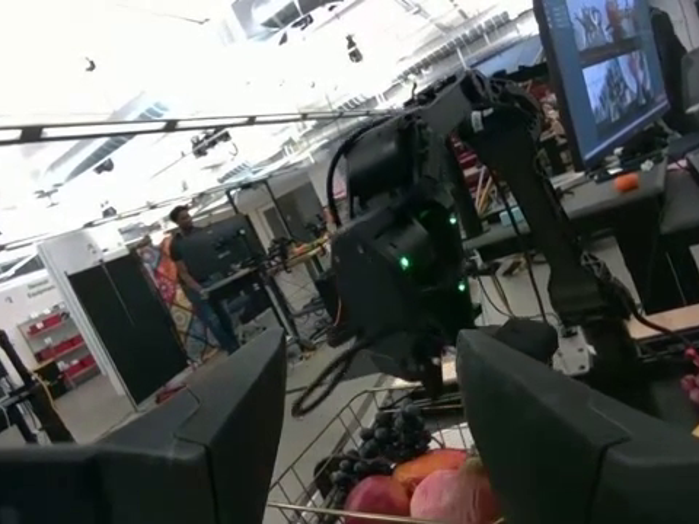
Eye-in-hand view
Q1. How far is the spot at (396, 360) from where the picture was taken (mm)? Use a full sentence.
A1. The camera is separated from the spot at (396, 360) by 366 millimetres.

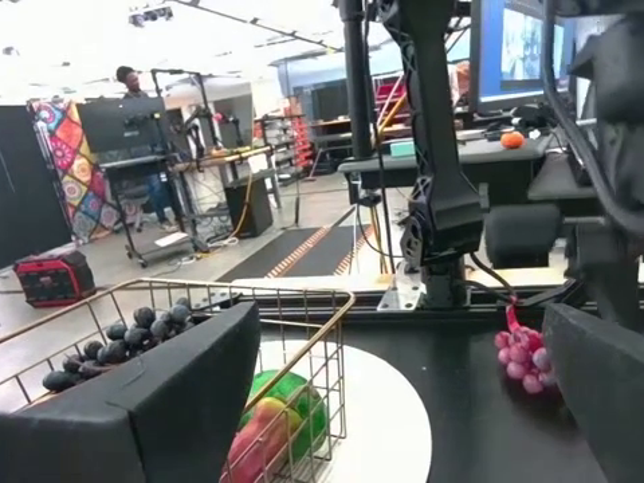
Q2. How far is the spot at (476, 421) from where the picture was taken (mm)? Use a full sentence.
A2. The camera is separated from the spot at (476, 421) by 349 millimetres.

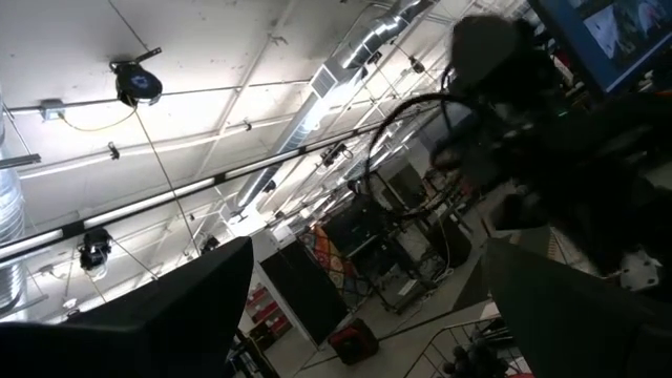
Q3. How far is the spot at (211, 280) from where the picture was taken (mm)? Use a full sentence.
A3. The camera is separated from the spot at (211, 280) by 78 millimetres.

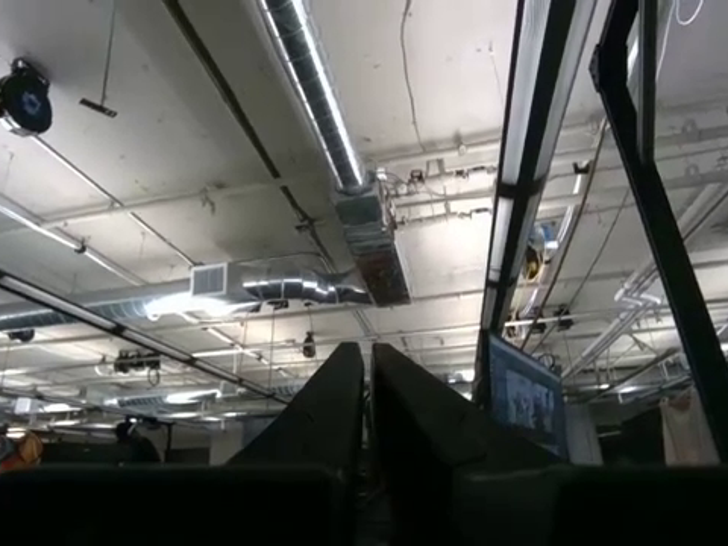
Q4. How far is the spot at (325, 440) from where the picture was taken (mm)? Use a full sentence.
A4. The camera is separated from the spot at (325, 440) by 63 millimetres.

